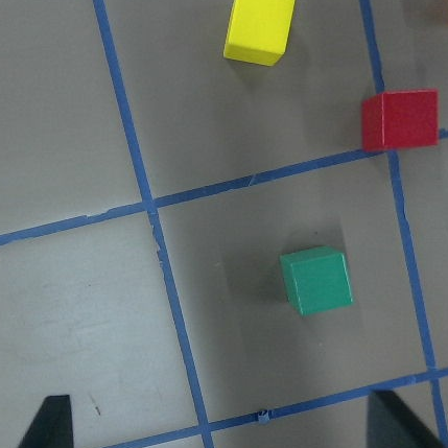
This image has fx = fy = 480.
Ignoring sideways offset, the red block at (x=399, y=120) is ahead of the fingertips along the gripper's axis by 279 millimeters.
The end effector points straight at the red block at (x=399, y=120) after shifting 178 millimeters to the right and 122 millimeters up.
